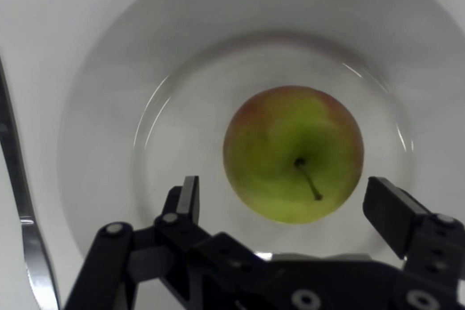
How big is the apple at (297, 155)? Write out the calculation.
Real size ≈ 6.4 cm
Edges: (223, 155), (363, 155)
Apparent size = 363 - 223 = 140 px
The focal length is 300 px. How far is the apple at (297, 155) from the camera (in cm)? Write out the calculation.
Distance from the camera = focal length × real size / apparent size = 300 × 6.4 / 140 = 13.7 cm
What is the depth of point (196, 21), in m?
0.171
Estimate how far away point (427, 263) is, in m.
0.085
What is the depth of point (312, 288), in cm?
7.3
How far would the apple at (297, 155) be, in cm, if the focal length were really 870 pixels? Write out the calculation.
Distance from the camera = focal length × real size / apparent size = 870 × 6.4 / 140 = 39.8 cm
